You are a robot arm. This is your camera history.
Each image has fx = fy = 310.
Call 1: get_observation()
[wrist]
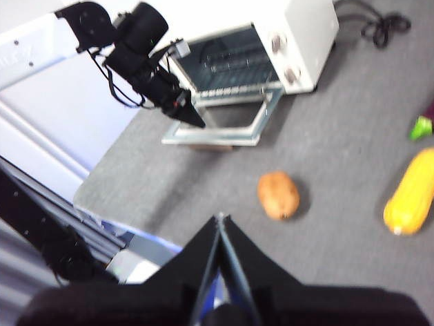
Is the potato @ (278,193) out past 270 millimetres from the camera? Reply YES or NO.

YES

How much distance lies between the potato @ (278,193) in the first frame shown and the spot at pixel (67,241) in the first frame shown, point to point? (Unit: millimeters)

It's about 354 millimetres.

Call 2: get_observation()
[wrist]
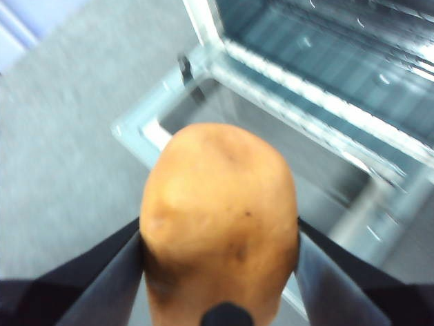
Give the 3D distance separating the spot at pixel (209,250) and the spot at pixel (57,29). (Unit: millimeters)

approx 575 millimetres

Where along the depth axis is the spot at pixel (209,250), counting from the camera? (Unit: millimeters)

Roughly 94 millimetres.

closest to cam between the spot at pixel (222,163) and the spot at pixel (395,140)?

The spot at pixel (222,163), I think.

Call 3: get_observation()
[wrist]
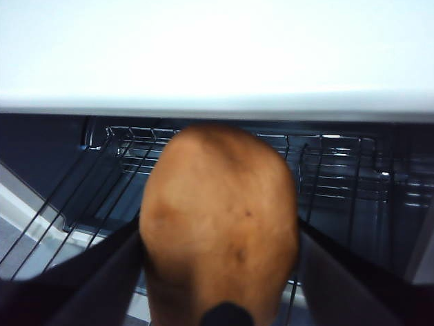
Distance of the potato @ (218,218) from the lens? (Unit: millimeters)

Its depth is about 95 millimetres.

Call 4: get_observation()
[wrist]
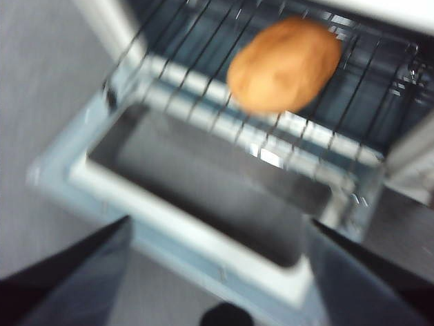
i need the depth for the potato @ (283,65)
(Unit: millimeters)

Depth: 217 millimetres.

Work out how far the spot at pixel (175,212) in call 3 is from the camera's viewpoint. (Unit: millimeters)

Maybe 96 millimetres.

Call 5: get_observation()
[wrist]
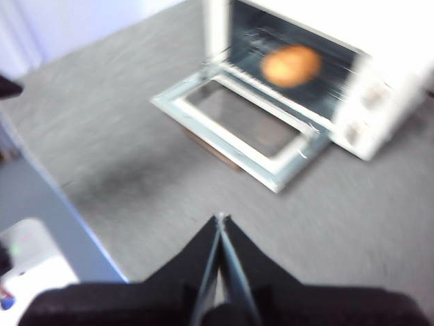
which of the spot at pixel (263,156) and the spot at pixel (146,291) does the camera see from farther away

The spot at pixel (263,156) sits farther back.

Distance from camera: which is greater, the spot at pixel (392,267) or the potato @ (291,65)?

The potato @ (291,65) is more distant.

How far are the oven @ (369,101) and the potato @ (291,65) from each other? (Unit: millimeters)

That's roughly 138 millimetres.

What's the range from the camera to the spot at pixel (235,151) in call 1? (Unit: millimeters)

Looks like 686 millimetres.

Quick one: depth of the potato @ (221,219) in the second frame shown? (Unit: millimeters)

It's roughly 93 millimetres from the lens.

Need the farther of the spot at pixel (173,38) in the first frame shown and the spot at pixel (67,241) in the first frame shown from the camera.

That's the spot at pixel (173,38) in the first frame shown.

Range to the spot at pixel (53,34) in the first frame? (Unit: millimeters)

About 434 millimetres from the camera.

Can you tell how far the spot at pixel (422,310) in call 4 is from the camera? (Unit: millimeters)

Roughly 67 millimetres.

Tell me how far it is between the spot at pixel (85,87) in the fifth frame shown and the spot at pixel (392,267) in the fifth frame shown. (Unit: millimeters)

It's about 626 millimetres.

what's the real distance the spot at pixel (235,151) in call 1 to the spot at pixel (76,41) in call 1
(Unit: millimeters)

Best guess: 368 millimetres.

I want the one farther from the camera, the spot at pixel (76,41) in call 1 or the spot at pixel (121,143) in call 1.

The spot at pixel (121,143) in call 1, it's more distant.

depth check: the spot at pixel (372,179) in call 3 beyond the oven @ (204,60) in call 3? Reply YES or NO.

YES

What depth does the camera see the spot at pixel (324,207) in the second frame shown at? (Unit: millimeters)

I'd estimate 304 millimetres.

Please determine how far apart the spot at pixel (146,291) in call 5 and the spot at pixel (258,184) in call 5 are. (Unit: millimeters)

They're about 454 millimetres apart.

